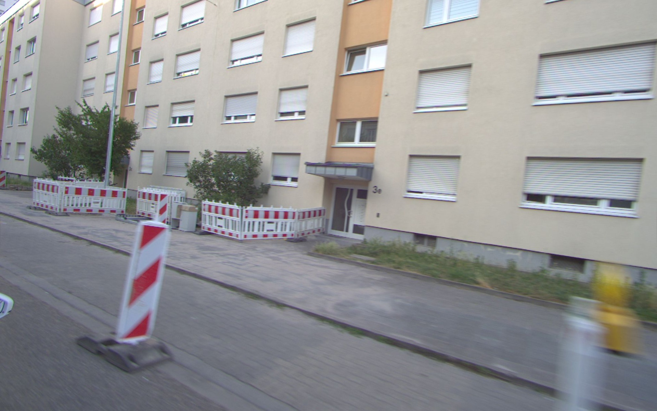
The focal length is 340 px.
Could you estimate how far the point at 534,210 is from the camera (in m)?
9.34

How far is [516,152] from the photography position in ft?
31.6

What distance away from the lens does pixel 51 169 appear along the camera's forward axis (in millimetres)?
23287

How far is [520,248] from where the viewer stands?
9.48 metres

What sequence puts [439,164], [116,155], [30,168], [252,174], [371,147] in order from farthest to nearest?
[30,168] > [116,155] > [252,174] > [371,147] > [439,164]

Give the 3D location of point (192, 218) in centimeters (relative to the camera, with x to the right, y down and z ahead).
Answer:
(-473, 12, 1165)

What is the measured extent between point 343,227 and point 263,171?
4355 millimetres

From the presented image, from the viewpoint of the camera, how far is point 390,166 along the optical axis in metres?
11.8

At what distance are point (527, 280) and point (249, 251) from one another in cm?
665

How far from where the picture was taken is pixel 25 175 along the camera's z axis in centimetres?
2677

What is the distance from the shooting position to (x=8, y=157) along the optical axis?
3068 cm

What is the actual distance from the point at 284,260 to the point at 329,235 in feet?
17.2

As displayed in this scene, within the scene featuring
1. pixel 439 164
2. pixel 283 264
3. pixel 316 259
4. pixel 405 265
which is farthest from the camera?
pixel 439 164

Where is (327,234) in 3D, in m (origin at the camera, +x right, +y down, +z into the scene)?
(-0.10, 0.78, 13.88)

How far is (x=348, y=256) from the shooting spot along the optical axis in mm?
9290

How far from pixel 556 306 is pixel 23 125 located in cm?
3829

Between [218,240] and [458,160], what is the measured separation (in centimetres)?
788

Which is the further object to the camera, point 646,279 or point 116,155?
point 116,155

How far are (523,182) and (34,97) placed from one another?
34.1 metres

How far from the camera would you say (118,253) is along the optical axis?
724cm

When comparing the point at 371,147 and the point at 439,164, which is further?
the point at 371,147

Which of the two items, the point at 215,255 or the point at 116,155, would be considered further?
the point at 116,155

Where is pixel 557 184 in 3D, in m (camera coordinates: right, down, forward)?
(6.18, -0.79, 9.16)
